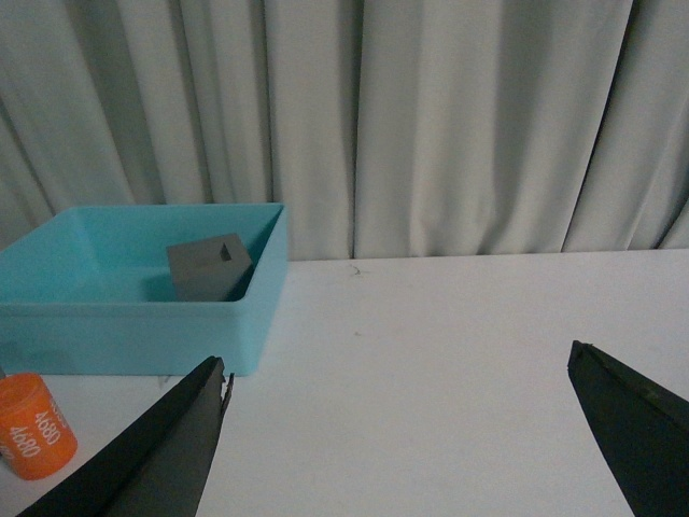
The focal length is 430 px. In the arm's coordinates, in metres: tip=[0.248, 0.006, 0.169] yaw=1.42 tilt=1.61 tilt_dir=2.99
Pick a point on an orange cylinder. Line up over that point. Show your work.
Orange cylinder: at (37, 436)
Spot straight below the gripper: below the picture
Error right in the picture ~ -0.261 m
Error up in the picture ~ 0.159 m
Picture right, in the arm's axes = (cos(yaw), sin(yaw)) = (cos(1.42), sin(1.42)) = (0.150, 0.989)
Picture up, in the arm's axes = (-sin(yaw), cos(yaw)) = (-0.989, 0.150)
Move = error right * picture right + error up * picture up = -0.261 * (0.150, 0.989) + 0.159 * (-0.989, 0.150) = (-0.196, -0.234) m
Target = tip + move = (0.248, 0.006) + (-0.196, -0.234) = (0.052, -0.228) m
Distance to move = sqrt((-0.196)**2 + (-0.234)**2) = 0.305 m
Lined up to begin with (within 0.02 m)? 0.305 >= 0.02, so no
